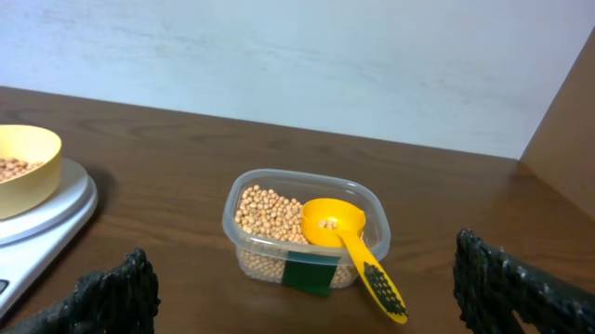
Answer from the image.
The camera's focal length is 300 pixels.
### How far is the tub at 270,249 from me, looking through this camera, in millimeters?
252

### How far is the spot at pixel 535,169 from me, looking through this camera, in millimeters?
629

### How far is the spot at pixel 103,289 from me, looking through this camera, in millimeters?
75

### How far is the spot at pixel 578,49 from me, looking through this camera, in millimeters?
551

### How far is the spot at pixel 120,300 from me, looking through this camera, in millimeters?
80

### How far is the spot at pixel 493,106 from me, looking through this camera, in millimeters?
607

